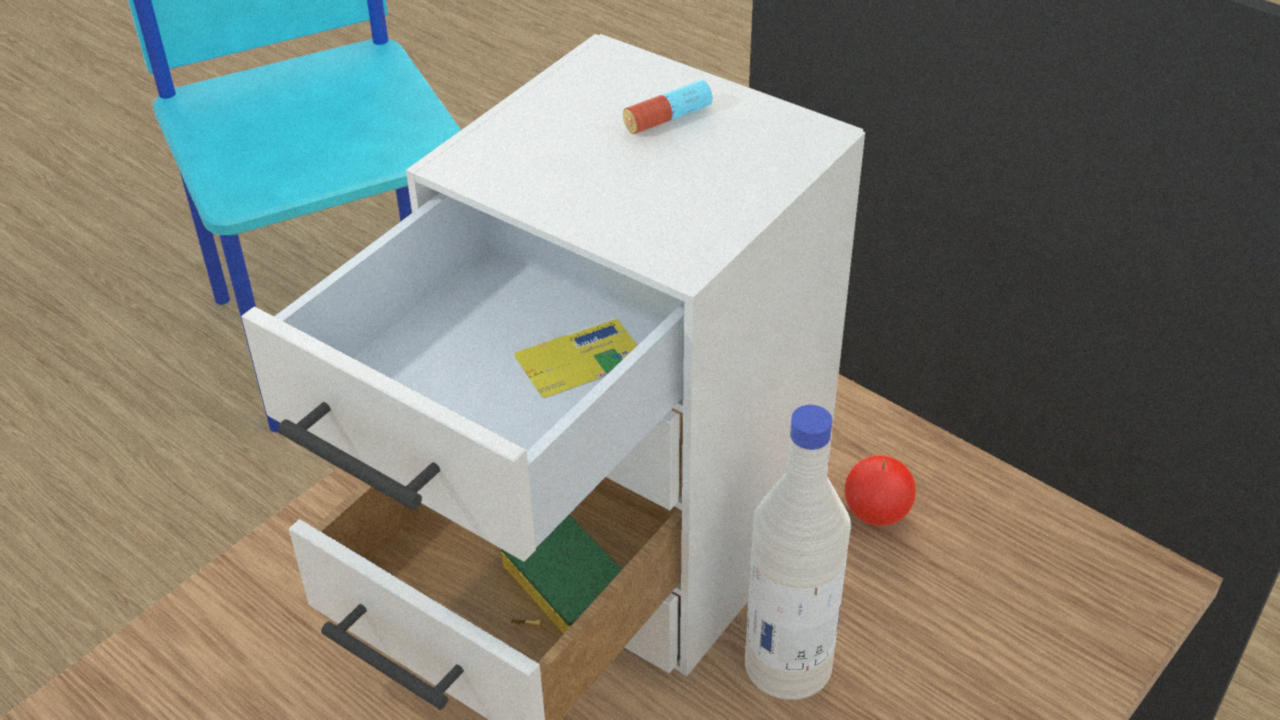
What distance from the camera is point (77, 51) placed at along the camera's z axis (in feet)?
11.460

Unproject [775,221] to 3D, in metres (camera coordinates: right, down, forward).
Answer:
(0.096, -0.098, 1.048)

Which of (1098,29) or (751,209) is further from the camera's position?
(1098,29)

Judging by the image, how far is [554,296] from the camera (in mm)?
1145

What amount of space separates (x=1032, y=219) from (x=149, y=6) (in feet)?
4.958

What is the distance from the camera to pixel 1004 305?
169.0 cm

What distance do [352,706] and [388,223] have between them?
1.844 meters

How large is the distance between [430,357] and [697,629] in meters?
0.345

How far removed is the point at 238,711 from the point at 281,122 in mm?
1396

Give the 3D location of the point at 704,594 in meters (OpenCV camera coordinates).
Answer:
(0.054, 0.196, 1.232)

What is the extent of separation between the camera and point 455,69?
3415 mm

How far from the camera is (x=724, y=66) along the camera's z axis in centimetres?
341.1

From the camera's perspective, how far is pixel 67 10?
3.635 meters

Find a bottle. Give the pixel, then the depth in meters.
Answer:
(797,568), 1.139 meters

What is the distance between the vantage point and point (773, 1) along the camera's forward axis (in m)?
1.675

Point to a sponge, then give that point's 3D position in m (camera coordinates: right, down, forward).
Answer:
(564,572), at (-0.060, 0.170, 1.182)

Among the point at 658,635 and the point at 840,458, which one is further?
the point at 840,458

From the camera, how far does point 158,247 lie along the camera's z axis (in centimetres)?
294.3

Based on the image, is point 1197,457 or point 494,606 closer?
point 494,606
